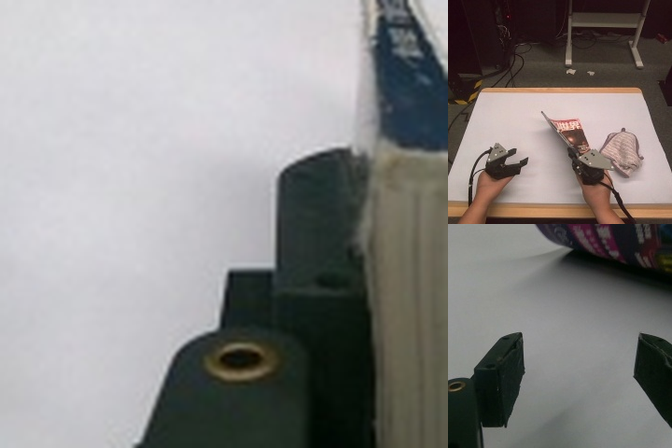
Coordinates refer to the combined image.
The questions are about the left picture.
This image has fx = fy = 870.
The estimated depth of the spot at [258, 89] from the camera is 15.2 in.
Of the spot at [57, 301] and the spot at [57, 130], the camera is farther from the spot at [57, 130].
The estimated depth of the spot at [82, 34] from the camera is 17.1 in.
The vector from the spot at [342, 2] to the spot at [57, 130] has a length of 7.2 in.
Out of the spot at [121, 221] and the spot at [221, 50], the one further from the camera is the spot at [221, 50].
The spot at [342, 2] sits 18.2 in from the camera.
